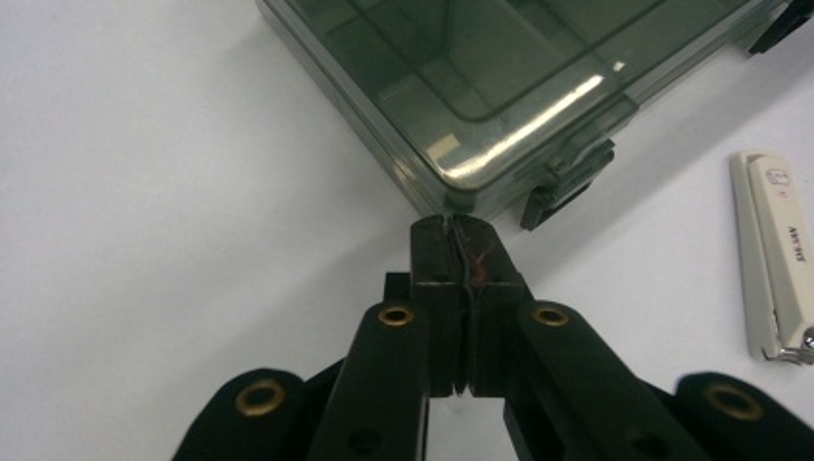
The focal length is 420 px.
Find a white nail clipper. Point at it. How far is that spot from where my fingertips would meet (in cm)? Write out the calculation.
Where the fingertips would meet: at (442, 258), depth ≈ 11.4 cm
White nail clipper: at (776, 244), depth ≈ 12.7 cm
Ahead = object depth − fingertip depth = 12.7 − 11.4 = 1.3 cm
Right of the fingertips ≈ 10.4 cm
Down from the fingertips ≈ -0.3 cm
Total distance = √(ahead² + right² + down²) = √(1.3² + 10.4² + (-0.3)²) = 10.5 cm
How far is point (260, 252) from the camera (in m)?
0.139
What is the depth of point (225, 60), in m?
0.163
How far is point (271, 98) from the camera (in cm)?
15.7
